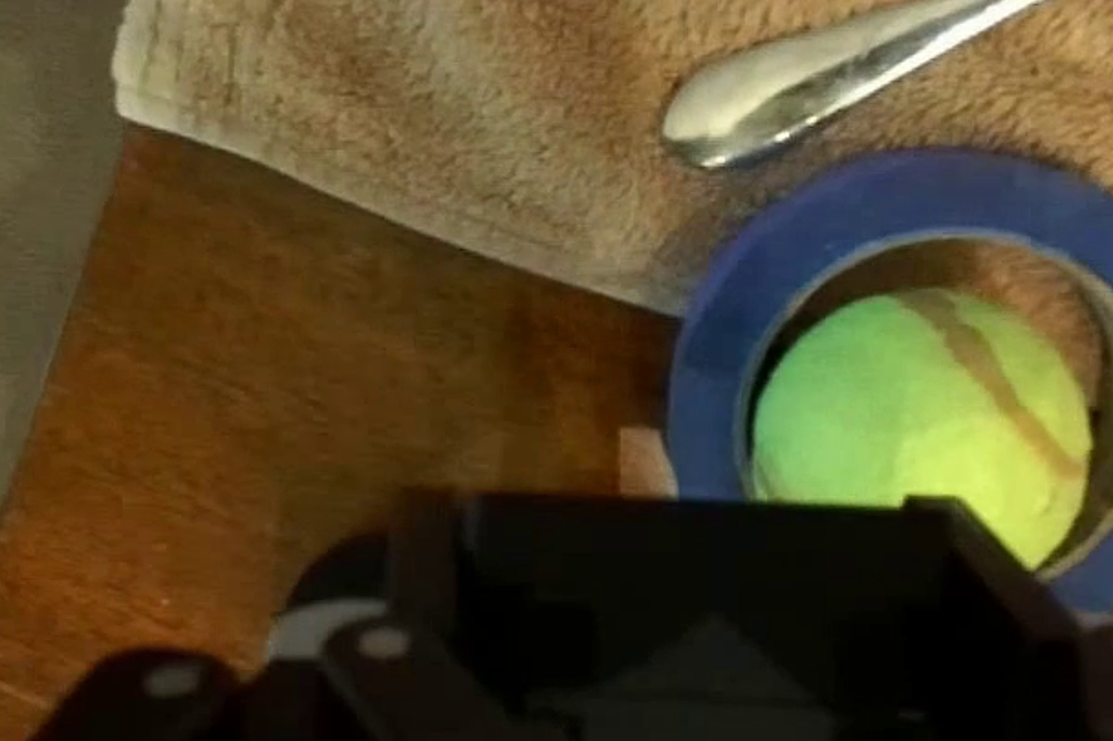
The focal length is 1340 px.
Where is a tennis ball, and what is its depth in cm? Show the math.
Location: (923, 396)
Edges: (769, 372), (1087, 453)
Size in pixels = sqrt((1087 - 769)^2 + (453 - 372)^2) = 328 px
Actual size ≈ 6.3 cm
Distance from the camera = focal length * actual size / size in pixels = 1340 * 6.3 / 328 = 25.7 cm
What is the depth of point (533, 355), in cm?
30.6
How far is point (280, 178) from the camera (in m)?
0.31
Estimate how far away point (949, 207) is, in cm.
25.6
